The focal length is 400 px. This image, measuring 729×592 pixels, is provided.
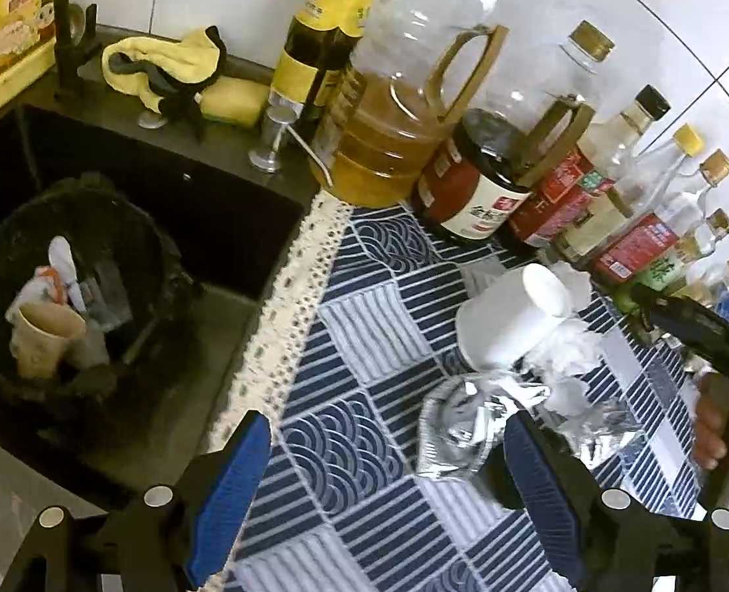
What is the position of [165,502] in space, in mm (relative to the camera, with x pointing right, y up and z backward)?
(-45, -44, -72)

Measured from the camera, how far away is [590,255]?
1.403ft

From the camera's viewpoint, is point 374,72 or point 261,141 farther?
point 261,141

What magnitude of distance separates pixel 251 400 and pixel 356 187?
0.216 m

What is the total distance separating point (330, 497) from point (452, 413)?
0.334 ft

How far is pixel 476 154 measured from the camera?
33.1 centimetres

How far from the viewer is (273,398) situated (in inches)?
10.55

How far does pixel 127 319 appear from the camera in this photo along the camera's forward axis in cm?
39.5

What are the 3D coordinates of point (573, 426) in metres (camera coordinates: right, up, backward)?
(0.185, -0.115, -0.311)

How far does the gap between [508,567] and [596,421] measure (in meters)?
0.153

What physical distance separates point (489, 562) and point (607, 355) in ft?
0.983

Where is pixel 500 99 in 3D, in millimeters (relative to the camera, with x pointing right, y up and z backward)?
(125, 187, -333)

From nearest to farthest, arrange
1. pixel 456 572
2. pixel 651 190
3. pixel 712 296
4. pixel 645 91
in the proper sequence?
pixel 456 572 < pixel 645 91 < pixel 651 190 < pixel 712 296

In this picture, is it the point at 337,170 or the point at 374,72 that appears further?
the point at 337,170

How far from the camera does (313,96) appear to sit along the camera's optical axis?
13.81 inches

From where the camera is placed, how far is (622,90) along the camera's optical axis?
317 millimetres

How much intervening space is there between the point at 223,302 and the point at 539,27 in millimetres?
467

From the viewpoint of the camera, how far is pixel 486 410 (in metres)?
0.262

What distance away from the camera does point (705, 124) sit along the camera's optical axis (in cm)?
30.0

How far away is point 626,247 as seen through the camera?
0.411 meters

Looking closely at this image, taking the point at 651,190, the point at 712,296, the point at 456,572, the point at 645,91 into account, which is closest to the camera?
the point at 456,572

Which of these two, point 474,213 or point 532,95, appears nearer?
point 532,95

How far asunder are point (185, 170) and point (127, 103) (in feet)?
0.418
